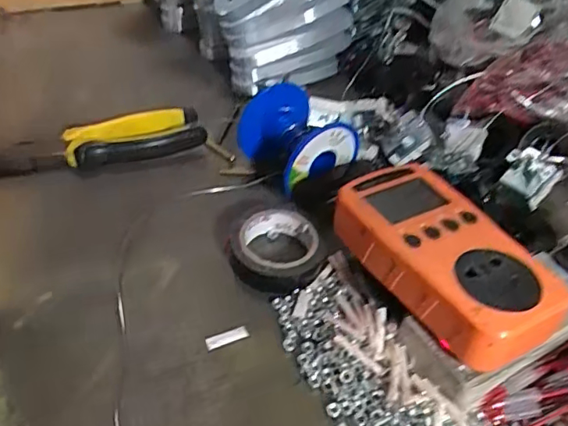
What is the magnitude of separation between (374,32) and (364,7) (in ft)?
0.099

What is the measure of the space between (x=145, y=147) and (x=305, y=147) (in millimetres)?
137

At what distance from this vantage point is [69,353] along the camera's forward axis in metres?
0.306

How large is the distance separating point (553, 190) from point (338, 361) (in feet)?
0.779

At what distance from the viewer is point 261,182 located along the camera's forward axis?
1.341 ft

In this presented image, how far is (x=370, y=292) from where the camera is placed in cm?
32.6

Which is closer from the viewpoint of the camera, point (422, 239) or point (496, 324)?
point (496, 324)

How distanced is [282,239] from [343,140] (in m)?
0.081

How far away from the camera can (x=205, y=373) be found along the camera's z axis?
0.967ft

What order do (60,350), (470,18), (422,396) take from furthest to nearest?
(470,18)
(60,350)
(422,396)

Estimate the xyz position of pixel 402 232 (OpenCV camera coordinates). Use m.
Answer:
(0.064, 0.010, 0.290)

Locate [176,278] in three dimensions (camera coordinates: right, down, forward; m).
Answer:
(-0.067, 0.041, 0.338)

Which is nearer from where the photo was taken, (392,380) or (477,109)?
(392,380)

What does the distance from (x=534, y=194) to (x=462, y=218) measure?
132mm

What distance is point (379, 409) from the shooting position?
27.8 cm

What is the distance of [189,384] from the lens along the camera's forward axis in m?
0.288

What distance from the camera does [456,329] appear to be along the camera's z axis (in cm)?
25.7

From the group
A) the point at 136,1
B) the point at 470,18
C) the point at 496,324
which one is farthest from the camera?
the point at 136,1

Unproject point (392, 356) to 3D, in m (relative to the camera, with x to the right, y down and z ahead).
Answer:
(0.059, 0.079, 0.296)

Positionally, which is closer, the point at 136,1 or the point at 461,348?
the point at 461,348

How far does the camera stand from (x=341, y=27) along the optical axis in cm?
50.9

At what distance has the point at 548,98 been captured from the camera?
42.3 centimetres

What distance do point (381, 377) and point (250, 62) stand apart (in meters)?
0.323
